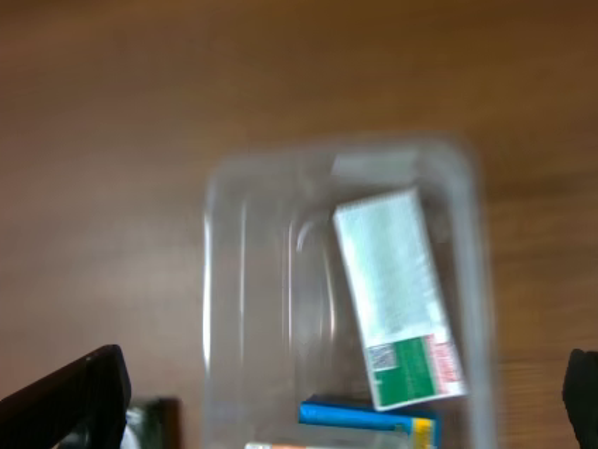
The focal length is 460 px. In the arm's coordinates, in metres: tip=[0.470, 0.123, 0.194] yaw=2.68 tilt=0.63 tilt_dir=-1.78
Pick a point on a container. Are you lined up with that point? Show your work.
Container: pixel (282, 350)
Going straight down, the gripper lands at: (413, 317)
Error right in the picture ≈ -0.090 m
Error up in the picture ≈ -0.026 m
Picture right, in the arm's axes = (cos(yaw), sin(yaw)) = (cos(2.68), sin(2.68)) = (-0.895, 0.445)
Picture up, in the arm's axes = (-sin(yaw), cos(yaw)) = (-0.445, -0.895)
Move = error right · picture right + error up · picture up = -0.090 · (-0.895, 0.445) + (-0.026) · (-0.445, -0.895) = (0.092, -0.017) m
Goal = tip + move = (0.470, 0.123) + (0.092, -0.017) = (0.562, 0.106) m
Length of the move = √(0.092² + (-0.017)²) = 0.094 m
Lined up (within 0.02 m)? 0.094 ≥ 0.02, so no
